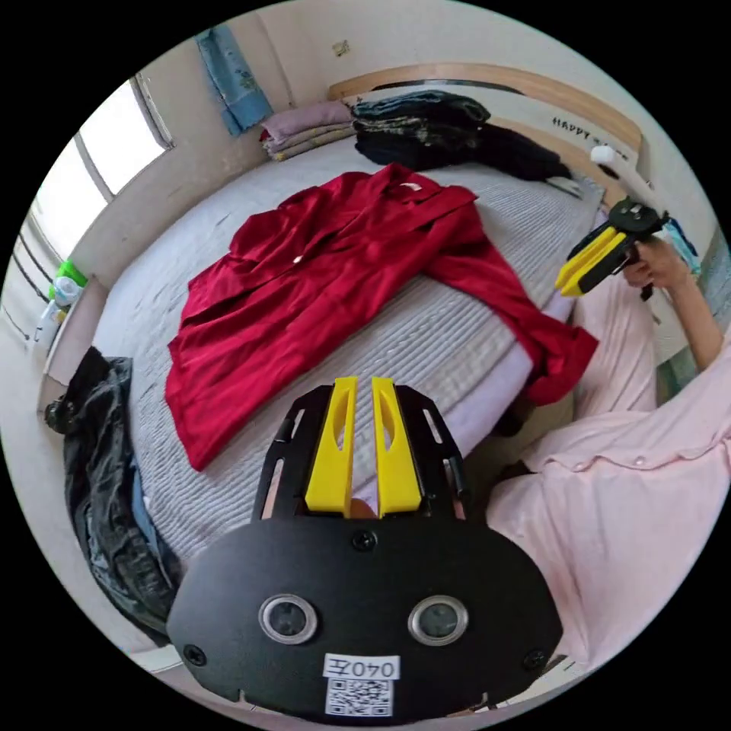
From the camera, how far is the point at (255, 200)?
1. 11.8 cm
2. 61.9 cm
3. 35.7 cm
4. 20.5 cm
2
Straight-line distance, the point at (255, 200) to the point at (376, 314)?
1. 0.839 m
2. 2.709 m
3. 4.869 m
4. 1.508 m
1
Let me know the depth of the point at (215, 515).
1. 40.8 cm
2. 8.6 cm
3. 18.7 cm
3
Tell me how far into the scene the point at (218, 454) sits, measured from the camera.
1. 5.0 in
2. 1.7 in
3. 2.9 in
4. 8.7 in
4
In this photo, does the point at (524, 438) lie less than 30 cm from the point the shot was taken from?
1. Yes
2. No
2
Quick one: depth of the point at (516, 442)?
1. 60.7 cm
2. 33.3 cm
1
